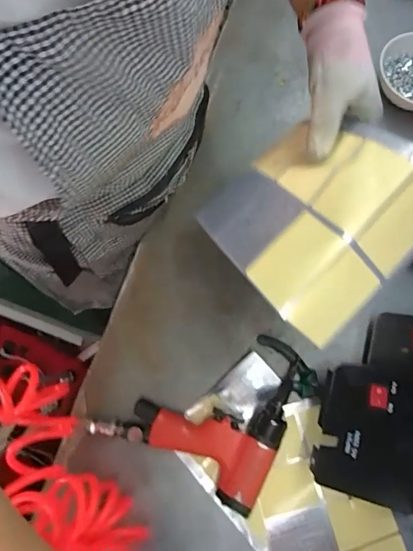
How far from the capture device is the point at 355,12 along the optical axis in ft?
1.03

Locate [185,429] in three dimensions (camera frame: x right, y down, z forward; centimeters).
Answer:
(-2.2, 18.3, 54.6)

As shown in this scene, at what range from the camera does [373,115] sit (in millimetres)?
324

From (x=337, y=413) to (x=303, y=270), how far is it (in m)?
0.25

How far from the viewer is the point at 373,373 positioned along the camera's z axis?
1.621 feet

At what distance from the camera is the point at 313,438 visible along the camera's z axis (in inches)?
22.17

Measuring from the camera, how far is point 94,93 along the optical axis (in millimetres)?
214

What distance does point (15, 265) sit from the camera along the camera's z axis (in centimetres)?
49.3

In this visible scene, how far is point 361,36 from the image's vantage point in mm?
319

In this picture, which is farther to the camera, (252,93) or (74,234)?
(252,93)

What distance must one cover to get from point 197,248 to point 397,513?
402 millimetres

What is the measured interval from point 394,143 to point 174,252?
1.204ft

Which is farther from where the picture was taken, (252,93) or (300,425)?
(252,93)

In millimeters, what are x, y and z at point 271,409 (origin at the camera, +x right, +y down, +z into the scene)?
(82, 159, 536)

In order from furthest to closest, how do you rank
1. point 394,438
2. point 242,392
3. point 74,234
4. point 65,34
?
point 242,392, point 394,438, point 74,234, point 65,34

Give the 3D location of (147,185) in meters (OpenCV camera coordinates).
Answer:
(-0.060, -0.097, 0.439)

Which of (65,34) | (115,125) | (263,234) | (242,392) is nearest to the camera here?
(65,34)

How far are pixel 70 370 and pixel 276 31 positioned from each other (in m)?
0.86

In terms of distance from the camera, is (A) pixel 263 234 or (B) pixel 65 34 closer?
(B) pixel 65 34

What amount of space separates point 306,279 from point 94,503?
1.181ft

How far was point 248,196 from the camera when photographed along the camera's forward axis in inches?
15.21

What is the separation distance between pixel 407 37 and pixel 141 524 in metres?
0.80

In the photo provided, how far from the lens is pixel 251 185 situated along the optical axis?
1.284 ft
